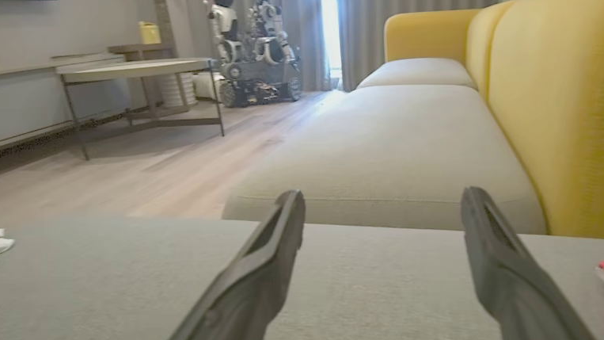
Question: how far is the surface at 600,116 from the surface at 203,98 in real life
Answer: 3710 mm

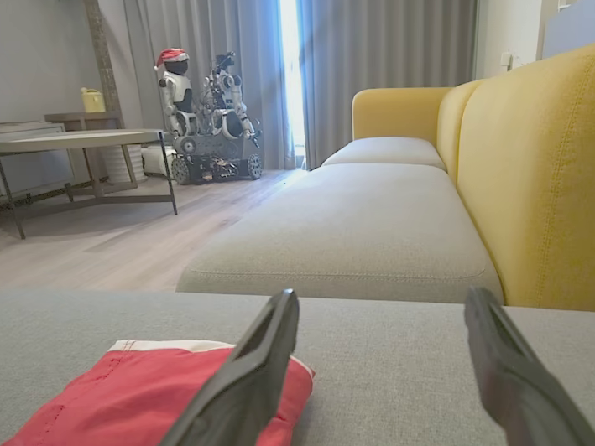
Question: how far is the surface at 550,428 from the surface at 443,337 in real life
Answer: 334 mm

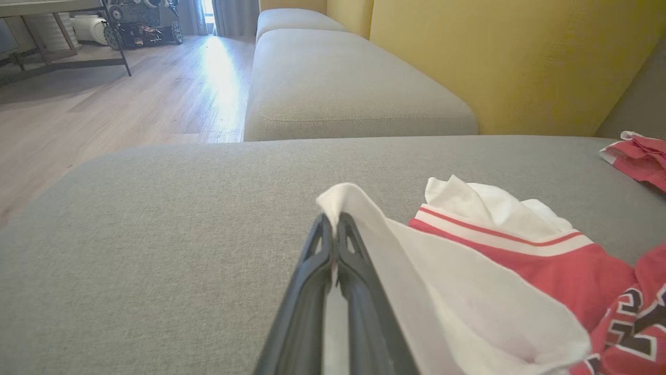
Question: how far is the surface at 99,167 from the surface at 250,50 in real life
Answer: 2588 mm

